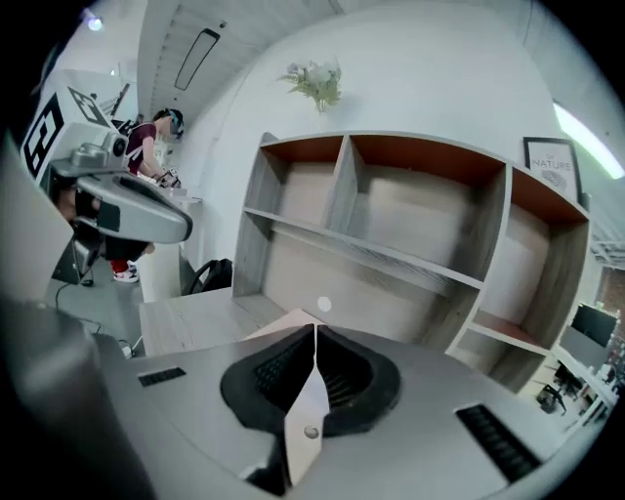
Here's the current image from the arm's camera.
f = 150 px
<question>From the viewpoint of this shot, is pixel x=345, y=274 under 24cm away?
A: No B: Yes</question>
<answer>A</answer>
<question>Estimate depth: pixel x=195, y=155.
A: 69.9cm B: 34.8cm C: 140.5cm</question>
<answer>C</answer>
<question>Please compare pixel x=315, y=206 and pixel x=445, y=283 and say which is nearer to the camera.
A: pixel x=445, y=283 B: pixel x=315, y=206</question>
<answer>A</answer>
<question>Camera distance of pixel x=257, y=218?
A: 52.5cm B: 16.9cm C: 29.8cm</question>
<answer>A</answer>
